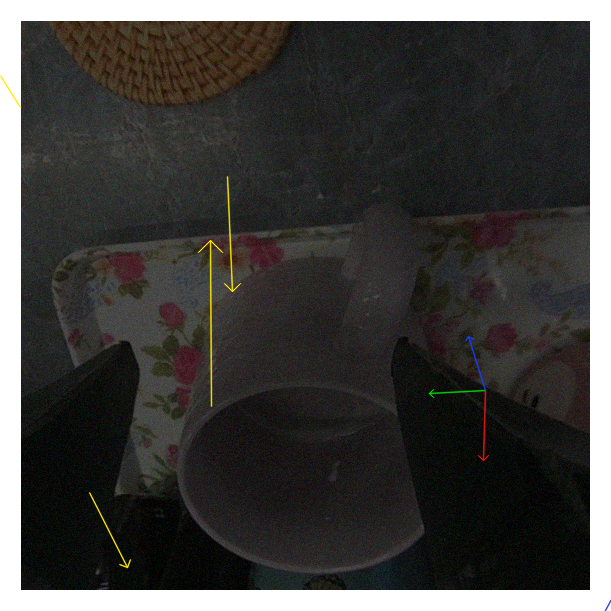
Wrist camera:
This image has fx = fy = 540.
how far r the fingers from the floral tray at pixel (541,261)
14.6 centimeters.
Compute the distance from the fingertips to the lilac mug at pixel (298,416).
12.4 centimeters.
